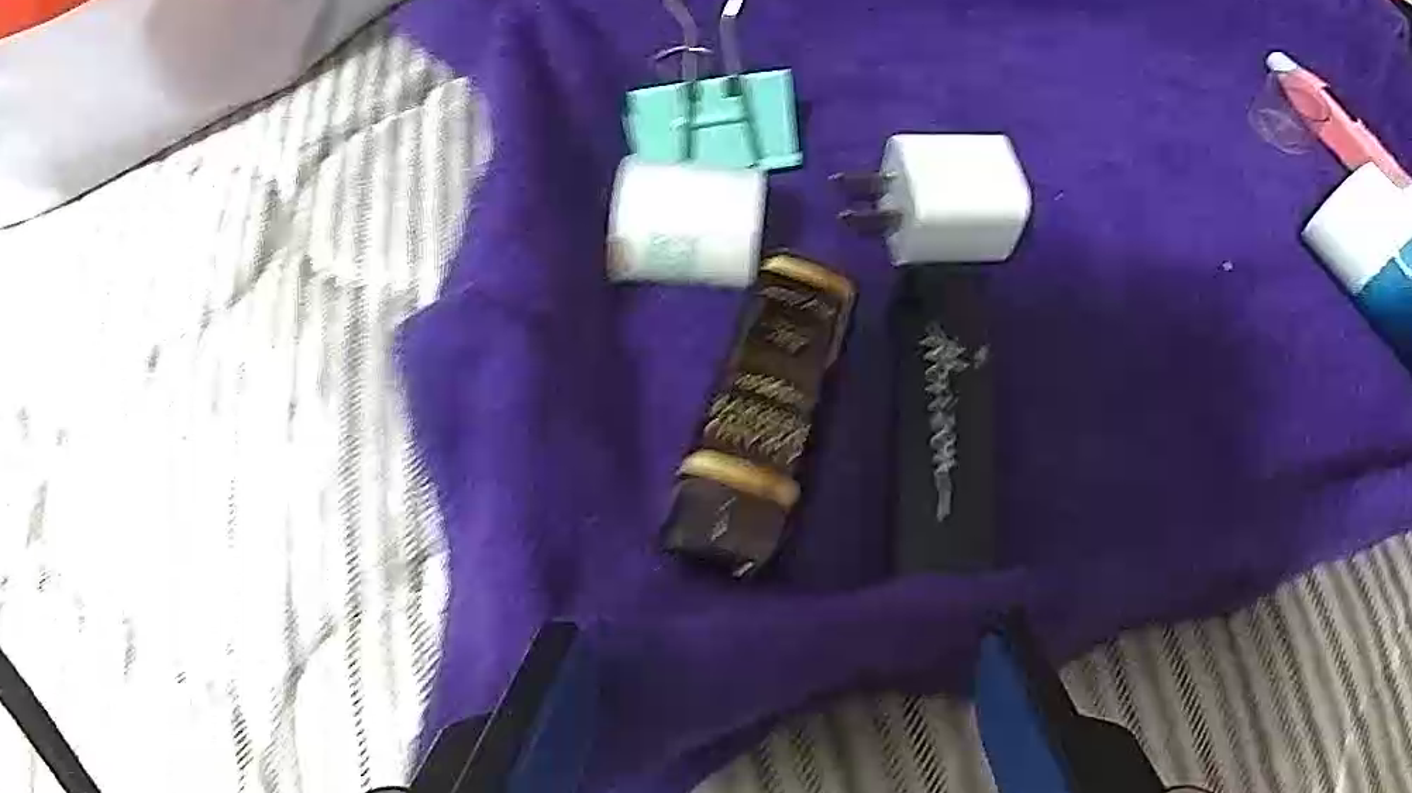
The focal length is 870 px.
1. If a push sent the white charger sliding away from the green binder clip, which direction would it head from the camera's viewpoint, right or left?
Right
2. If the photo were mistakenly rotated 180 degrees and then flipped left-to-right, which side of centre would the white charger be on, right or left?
Right
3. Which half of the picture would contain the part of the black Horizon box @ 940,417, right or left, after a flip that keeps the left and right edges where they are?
Right
